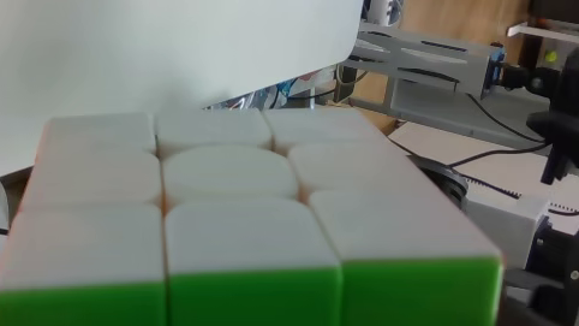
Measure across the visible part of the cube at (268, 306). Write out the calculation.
Physical span ≈ 1.7 cm
Edges: (170, 310), (339, 304)
Apparent span = √((339 − 170)² + (310 − 304)²) = 169 px
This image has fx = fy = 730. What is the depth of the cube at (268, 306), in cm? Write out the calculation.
Depth = focal length × physical span ÷ apparent span = 730 × 1.7 ÷ 169 = 7.3 cm
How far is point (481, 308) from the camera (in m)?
0.08
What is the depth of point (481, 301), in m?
0.08
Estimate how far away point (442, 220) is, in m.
0.08
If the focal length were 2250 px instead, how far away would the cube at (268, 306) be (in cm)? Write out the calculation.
Depth = focal length × physical span ÷ apparent span = 2250 × 1.7 ÷ 169 = 22.6 cm
